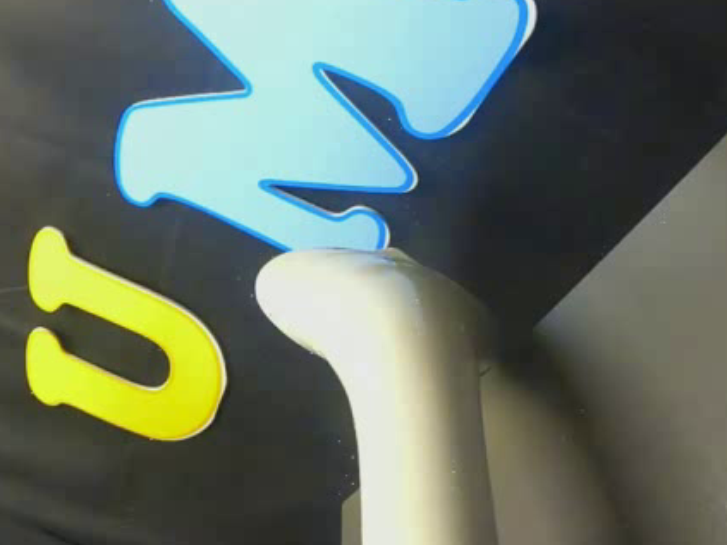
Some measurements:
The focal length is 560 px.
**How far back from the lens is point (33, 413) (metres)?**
around 0.752 meters

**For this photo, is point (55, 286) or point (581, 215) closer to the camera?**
point (581, 215)

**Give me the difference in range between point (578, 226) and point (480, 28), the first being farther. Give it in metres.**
around 0.077 meters

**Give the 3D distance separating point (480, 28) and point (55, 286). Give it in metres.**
around 0.555 meters

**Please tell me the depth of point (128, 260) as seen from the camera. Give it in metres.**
around 0.576 meters

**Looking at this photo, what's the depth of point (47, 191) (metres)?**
around 0.544 meters

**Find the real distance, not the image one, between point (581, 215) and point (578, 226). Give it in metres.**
around 0.011 meters

